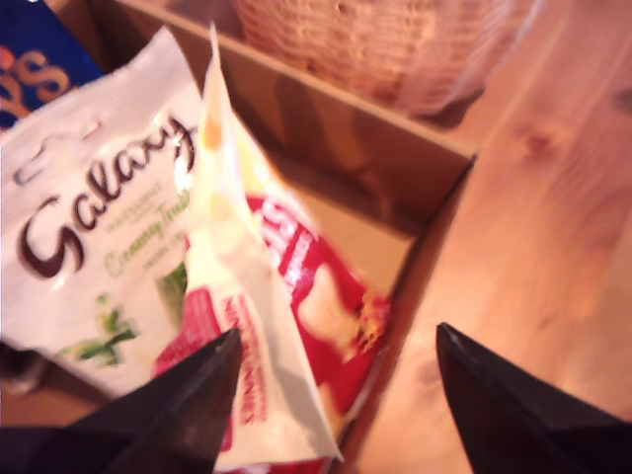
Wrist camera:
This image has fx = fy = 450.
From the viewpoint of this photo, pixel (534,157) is 0.262m away.
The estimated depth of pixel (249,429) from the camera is 0.143m.
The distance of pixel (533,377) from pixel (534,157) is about 0.200m.
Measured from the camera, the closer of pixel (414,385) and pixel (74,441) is pixel (74,441).
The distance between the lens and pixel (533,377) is 0.096m.
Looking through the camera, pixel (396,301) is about 0.218m away.
